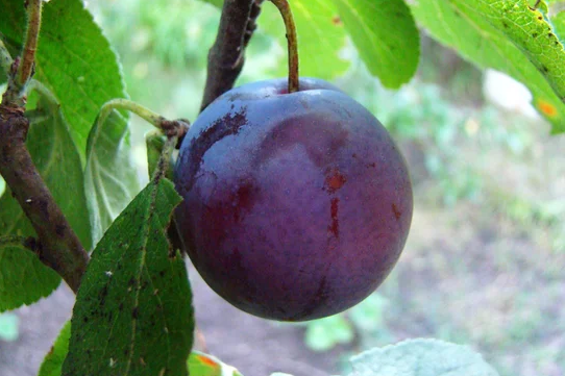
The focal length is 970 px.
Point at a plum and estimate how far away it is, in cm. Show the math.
Position in the image: (291, 199)
Edge pixels: (222, 95), (360, 301)
Size in pixels = √((360 - 222)² + (301 - 95)²) = 248 px
Physical size ≈ 4.1 cm
Depth = focal length · physical size / size in pixels = 970 · 4.1 / 248 = 16.0 cm
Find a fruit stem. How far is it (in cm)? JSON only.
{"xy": [289, 27], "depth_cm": 16.7}
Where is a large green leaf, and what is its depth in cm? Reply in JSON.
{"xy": [7, 218], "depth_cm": 19.6}
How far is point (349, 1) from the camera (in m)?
0.220
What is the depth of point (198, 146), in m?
0.165
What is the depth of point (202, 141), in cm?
16.5
